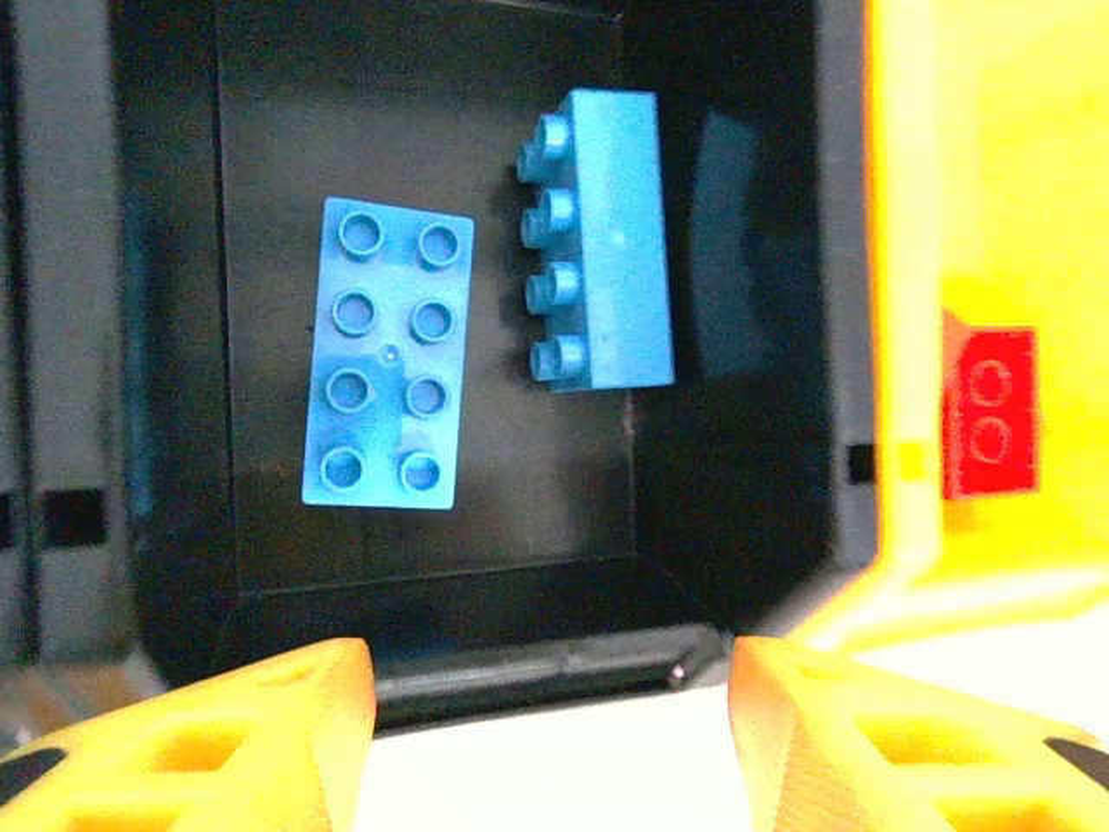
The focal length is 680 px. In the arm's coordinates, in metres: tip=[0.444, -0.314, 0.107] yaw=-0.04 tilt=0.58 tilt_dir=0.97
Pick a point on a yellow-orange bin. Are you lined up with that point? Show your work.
Yellow-orange bin: at (1023, 139)
Where the gripper would land: (451, 577)
Offset right in the picture ≈ 0.161 m
Offset up in the picture ≈ 0.116 m
Picture right, in the arm's axes = (cos(yaw), sin(yaw)) = (cos(-0.04), sin(-0.04)) = (0.999, -0.040)
Picture up, in the arm's axes = (-sin(yaw), cos(yaw)) = (0.040, 0.999)
Move = offset right · picture right + offset up · picture up = 0.161 · (0.999, -0.040) + 0.116 · (0.040, 0.999) = (0.165, 0.109) m
New position = tip + move = (0.444, -0.314) + (0.165, 0.109) = (0.609, -0.205) m
Length of the move = √(0.165² + 0.109²) = 0.198 m
Lined up (within 0.02 m)? 0.198 ≥ 0.02, so no
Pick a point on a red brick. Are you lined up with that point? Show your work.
Red brick: at (986, 413)
Where the gripper would land: (451, 577)
Offset right in the picture ≈ 0.149 m
Offset up in the picture ≈ 0.038 m
Picture right, in the arm's axes = (cos(yaw), sin(yaw)) = (cos(-0.04), sin(-0.04)) = (0.999, -0.040)
Picture up, in the arm's axes = (-sin(yaw), cos(yaw)) = (0.040, 0.999)
Move = offset right · picture right + offset up · picture up = 0.149 · (0.999, -0.040) + 0.038 · (0.040, 0.999) = (0.150, 0.032) m
New position = tip + move = (0.444, -0.314) + (0.150, 0.032) = (0.594, -0.282) m
Length of the move = √(0.150² + 0.032²) = 0.153 m
Lined up (within 0.02 m)? 0.153 ≥ 0.02, so no
